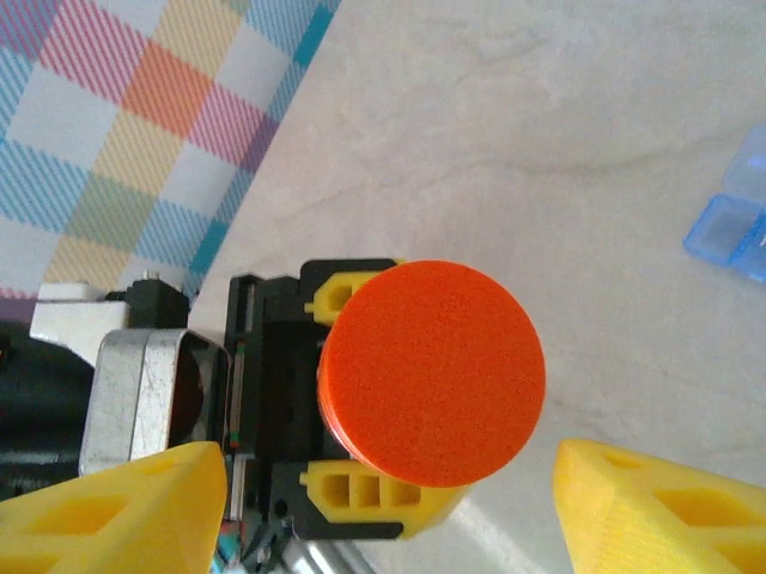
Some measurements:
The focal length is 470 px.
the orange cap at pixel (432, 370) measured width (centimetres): 5
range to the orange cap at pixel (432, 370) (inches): 4
